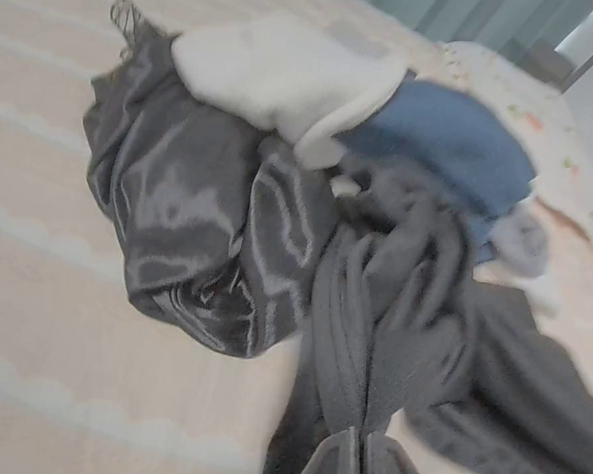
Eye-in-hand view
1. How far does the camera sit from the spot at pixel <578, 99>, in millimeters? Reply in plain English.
Roughly 813 millimeters.
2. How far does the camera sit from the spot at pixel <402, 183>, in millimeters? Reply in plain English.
Roughly 216 millimeters.
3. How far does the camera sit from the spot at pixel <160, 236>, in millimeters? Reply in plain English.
Roughly 183 millimeters.
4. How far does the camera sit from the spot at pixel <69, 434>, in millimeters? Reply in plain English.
Roughly 133 millimeters.
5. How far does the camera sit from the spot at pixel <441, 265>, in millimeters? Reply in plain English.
Roughly 197 millimeters.
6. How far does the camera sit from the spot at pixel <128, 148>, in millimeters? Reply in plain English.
Roughly 204 millimeters.
